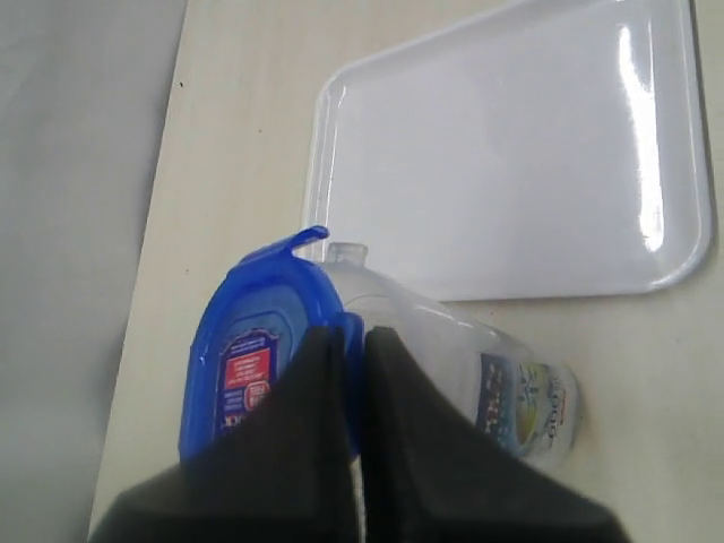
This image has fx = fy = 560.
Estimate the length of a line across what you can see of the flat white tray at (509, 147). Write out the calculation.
Actual size ≈ 26.5 cm
Edges: (311, 157), (706, 143)
Apparent size = √((706 - 311)² + (157 - 143)²) = 395 px
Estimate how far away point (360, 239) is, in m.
0.395
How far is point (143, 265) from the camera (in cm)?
57.8
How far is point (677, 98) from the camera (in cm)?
28.3
